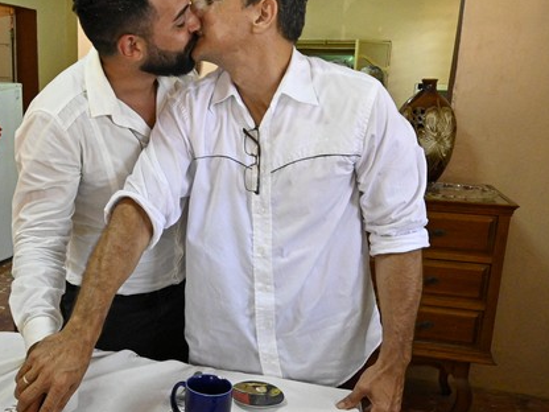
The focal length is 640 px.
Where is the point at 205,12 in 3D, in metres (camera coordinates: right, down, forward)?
(-0.17, -0.46, 1.54)

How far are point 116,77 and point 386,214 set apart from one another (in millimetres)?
762

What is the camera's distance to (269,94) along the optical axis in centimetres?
158

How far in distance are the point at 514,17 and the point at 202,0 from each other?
7.01 ft

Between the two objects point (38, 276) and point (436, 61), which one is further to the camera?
point (436, 61)

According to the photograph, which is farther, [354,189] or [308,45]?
[308,45]

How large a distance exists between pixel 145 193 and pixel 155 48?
38cm

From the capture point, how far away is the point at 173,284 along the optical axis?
1834 mm

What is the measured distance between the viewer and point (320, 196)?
1.53 metres

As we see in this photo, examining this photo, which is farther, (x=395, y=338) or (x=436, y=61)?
(x=436, y=61)

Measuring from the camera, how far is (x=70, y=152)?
5.20 ft

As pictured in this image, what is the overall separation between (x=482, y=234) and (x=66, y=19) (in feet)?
20.3

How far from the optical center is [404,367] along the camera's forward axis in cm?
151

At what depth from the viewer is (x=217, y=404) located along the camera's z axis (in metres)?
1.13

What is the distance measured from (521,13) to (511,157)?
2.16ft

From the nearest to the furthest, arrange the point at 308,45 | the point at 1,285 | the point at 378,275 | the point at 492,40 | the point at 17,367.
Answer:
1. the point at 17,367
2. the point at 378,275
3. the point at 492,40
4. the point at 1,285
5. the point at 308,45

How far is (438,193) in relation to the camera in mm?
3046

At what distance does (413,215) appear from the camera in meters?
1.56

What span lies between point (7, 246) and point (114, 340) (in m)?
3.70

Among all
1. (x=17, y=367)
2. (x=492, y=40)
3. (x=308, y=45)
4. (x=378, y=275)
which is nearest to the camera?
(x=17, y=367)

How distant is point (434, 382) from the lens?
3.60m

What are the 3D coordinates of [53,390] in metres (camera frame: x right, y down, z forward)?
(-0.40, 0.33, 1.10)

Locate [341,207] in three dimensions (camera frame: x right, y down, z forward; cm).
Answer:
(15, 1, 157)
